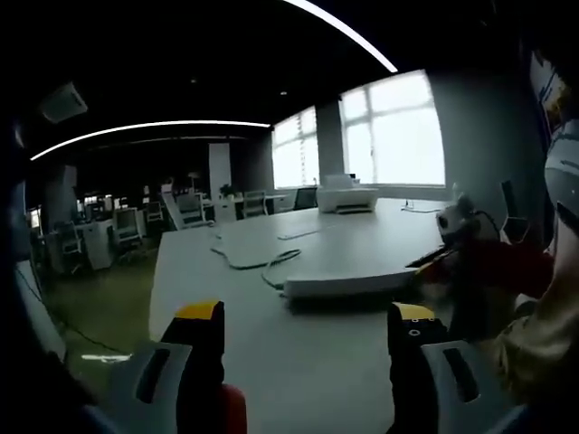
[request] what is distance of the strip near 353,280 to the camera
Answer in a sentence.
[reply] From where the picture was taken, the strip near 353,280 is about 0.27 metres away.
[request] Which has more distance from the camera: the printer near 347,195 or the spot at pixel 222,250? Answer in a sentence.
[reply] As for the spot at pixel 222,250 and the printer near 347,195, the farther away is the printer near 347,195.
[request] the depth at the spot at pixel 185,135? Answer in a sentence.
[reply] The camera is separated from the spot at pixel 185,135 by 4.28 metres.
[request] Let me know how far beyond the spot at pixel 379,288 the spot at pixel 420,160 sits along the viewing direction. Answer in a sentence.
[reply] Seen from the camera, the spot at pixel 420,160 lies further off than the spot at pixel 379,288 by about 2.05 metres.
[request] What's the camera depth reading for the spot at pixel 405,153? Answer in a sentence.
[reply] From the viewpoint of this photo, the spot at pixel 405,153 is 2.46 metres away.
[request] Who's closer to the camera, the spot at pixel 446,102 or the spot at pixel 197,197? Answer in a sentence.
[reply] The spot at pixel 446,102 and the spot at pixel 197,197 differ in depth, and the closer of them is the spot at pixel 446,102.
